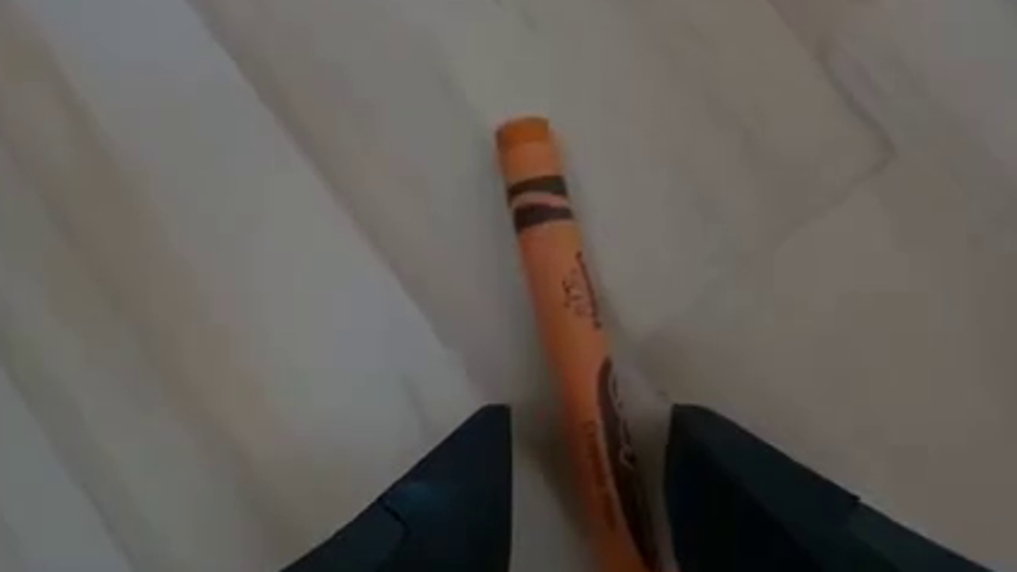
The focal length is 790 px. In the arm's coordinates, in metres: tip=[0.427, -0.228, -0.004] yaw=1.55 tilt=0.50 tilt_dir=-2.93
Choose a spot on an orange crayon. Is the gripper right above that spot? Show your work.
Orange crayon: at (575, 325)
Where the gripper would land: (590, 435)
Error right in the image ≈ -0.001 m
Error up in the image ≈ 0.014 m
Image right, in the arm's axes = (cos(yaw), sin(yaw)) = (cos(1.55), sin(1.55)) = (0.021, 1.000)
Image up, in the arm's axes = (-sin(yaw), cos(yaw)) = (-1.000, 0.021)
Move = error right · image right + error up · image up = -0.001 · (0.021, 1.000) + 0.014 · (-1.000, 0.021) = (-0.014, -0.001) m
Goal = tip + move = (0.427, -0.228) + (-0.014, -0.001) = (0.413, -0.229) m
Distance to move = √((-0.014)² + (-0.001)²) = 0.014 m
Lined up (within 0.02 m)? 0.014 < 0.02, so yes
